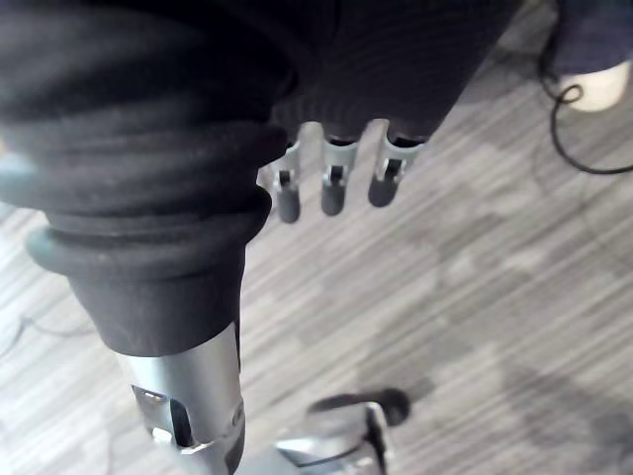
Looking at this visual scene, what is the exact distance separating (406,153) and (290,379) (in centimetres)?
52.1

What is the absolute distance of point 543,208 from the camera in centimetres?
52.2

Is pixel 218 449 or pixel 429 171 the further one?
pixel 429 171

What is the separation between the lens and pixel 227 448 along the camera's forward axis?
0.089 metres

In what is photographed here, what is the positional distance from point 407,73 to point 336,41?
0.093 feet

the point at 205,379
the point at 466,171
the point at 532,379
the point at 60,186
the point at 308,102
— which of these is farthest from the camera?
the point at 466,171

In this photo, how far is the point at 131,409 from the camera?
2.115 feet

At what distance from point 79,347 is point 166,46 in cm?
92.2

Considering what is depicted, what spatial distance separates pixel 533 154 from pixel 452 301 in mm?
306

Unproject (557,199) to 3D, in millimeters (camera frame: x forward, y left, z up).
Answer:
(519, -436, 87)

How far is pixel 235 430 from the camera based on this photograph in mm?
89

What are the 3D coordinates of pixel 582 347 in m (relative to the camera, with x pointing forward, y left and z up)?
(0.470, -0.438, -0.160)

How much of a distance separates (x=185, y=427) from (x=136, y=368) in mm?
22

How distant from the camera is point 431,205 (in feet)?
1.857

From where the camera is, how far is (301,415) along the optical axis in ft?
1.756

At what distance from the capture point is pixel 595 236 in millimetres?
496

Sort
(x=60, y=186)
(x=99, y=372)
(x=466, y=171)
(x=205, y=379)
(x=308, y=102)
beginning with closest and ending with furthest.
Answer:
(x=60, y=186) → (x=205, y=379) → (x=308, y=102) → (x=466, y=171) → (x=99, y=372)

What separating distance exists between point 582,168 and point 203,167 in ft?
2.268

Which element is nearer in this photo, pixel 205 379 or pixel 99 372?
pixel 205 379

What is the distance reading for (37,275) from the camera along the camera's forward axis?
2.763ft

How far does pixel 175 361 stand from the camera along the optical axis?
0.223 ft

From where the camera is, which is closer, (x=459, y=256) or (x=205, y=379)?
(x=205, y=379)

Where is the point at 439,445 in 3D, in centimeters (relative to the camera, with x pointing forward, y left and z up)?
(48.5, -21.4, -32.6)
